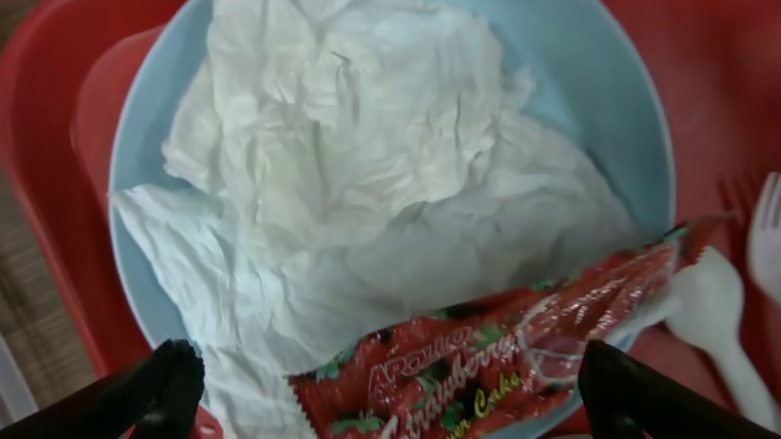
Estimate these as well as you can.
Prompt: If the camera turned away from the white spoon @ (705, 285) by mistake, from which edge of the view would the white spoon @ (705, 285) leave, right or left?
Response: right

Prompt: If the image were cropped to keep only x >= width / 2, would the white spoon @ (705, 285) be cut out?
Response: no

